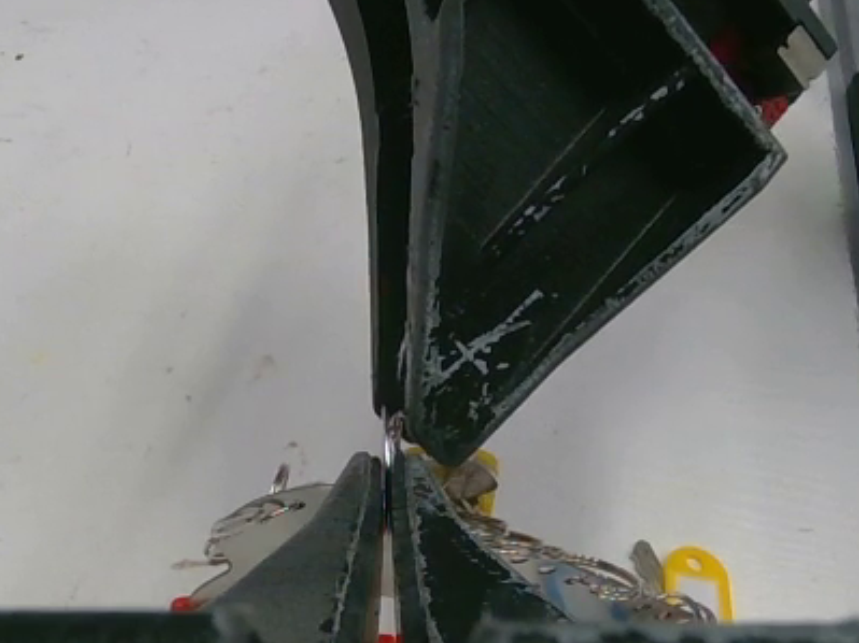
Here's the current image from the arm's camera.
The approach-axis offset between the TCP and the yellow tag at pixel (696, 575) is 5cm.
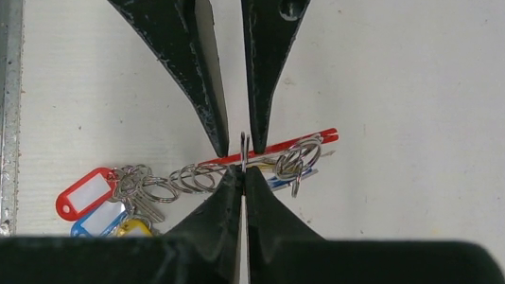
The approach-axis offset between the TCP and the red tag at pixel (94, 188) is 5cm.
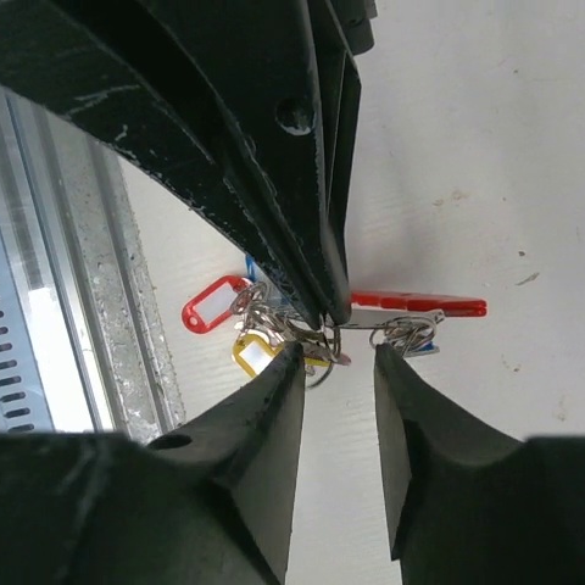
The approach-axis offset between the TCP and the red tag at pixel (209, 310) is 10cm.
